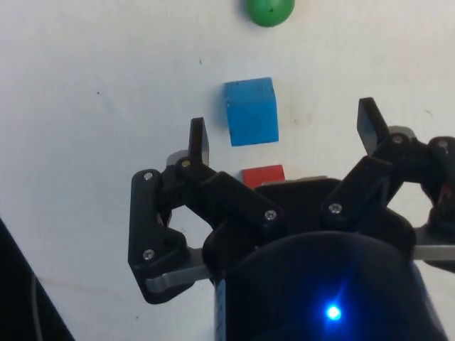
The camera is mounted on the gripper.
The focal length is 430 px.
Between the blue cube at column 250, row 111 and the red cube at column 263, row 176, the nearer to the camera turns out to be the blue cube.
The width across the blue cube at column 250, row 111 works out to 1.9 inches.
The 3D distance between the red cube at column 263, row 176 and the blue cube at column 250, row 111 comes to 4.5 inches.
